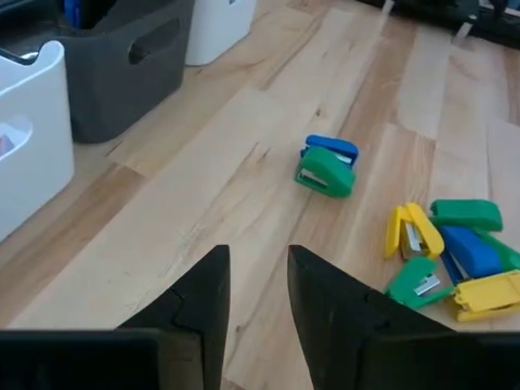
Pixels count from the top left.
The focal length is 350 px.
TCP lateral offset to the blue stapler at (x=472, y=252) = 13 centimetres to the right
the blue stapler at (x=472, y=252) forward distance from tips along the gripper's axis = 8 centimetres
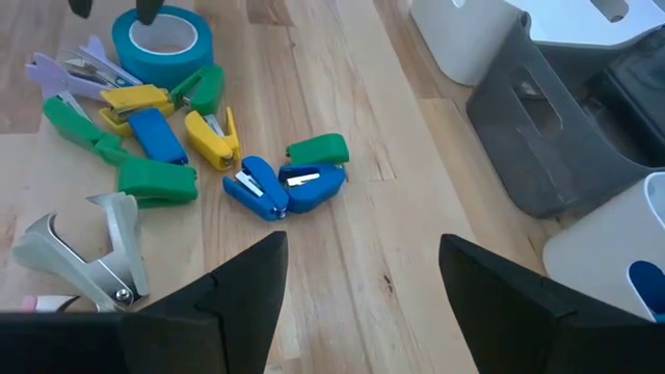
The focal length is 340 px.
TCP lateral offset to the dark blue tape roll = 12 centimetres to the left
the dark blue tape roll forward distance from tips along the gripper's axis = 13 centimetres
